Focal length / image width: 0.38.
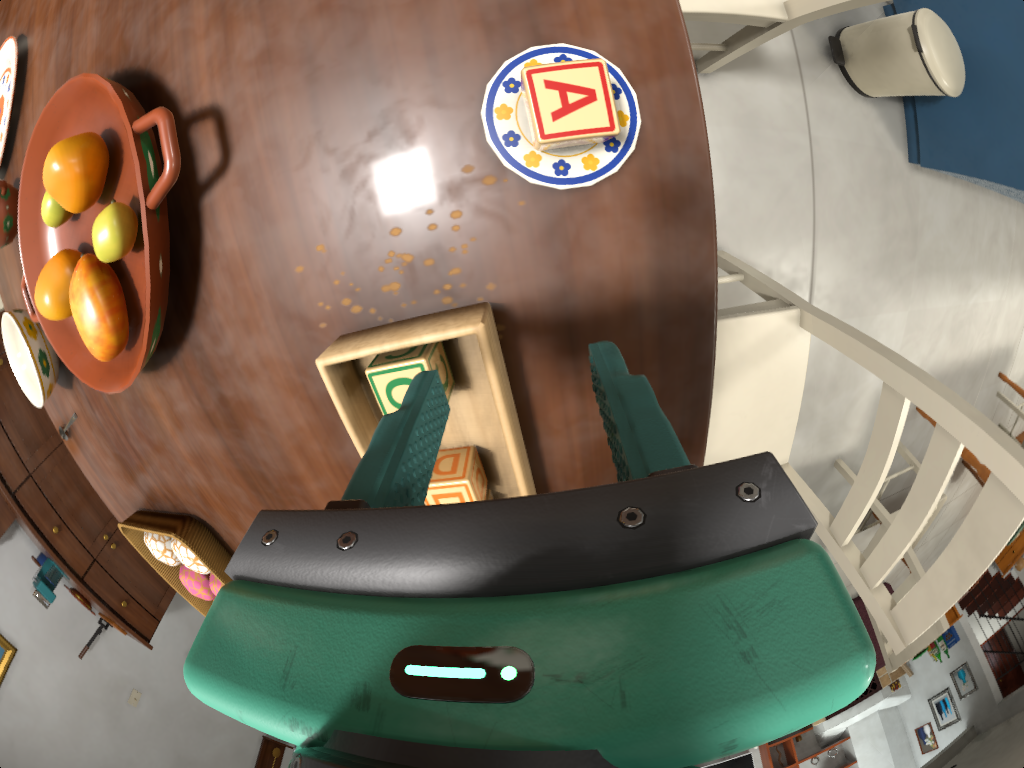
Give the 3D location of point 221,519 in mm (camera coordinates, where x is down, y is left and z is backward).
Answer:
(175, 375, -377)

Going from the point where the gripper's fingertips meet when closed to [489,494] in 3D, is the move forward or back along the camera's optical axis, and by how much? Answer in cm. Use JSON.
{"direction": "forward", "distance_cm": 14.8}

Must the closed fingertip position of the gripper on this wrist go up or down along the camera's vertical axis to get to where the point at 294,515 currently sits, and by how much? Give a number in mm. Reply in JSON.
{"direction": "down", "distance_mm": 31}

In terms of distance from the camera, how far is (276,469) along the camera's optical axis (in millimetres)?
320

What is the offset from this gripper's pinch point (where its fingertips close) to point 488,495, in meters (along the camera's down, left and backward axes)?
(0.092, 0.020, -0.147)

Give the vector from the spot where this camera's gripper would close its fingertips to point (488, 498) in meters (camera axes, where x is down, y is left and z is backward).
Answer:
(0.093, 0.020, -0.144)

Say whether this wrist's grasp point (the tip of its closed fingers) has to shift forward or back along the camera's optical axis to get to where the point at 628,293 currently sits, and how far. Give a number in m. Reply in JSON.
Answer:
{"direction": "forward", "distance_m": 0.078}

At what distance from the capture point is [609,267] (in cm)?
22.3

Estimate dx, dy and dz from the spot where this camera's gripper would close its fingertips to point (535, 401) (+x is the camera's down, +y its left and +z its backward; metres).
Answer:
(0.015, -0.015, -0.119)

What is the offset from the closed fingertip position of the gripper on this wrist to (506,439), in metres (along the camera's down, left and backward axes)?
(0.037, 0.005, -0.087)

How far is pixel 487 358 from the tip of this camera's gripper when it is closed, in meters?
0.062

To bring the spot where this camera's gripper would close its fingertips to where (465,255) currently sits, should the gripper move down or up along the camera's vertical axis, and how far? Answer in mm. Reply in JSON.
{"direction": "up", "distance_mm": 75}

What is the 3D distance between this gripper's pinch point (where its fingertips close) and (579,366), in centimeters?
11.4

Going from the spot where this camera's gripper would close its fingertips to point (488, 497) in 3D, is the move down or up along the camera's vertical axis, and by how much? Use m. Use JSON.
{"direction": "down", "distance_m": 0.093}

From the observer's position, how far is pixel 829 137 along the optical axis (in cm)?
69.5

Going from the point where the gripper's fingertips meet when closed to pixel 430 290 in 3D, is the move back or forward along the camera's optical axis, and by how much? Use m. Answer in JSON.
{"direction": "forward", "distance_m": 0.081}

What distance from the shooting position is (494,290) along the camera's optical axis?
23.3 cm
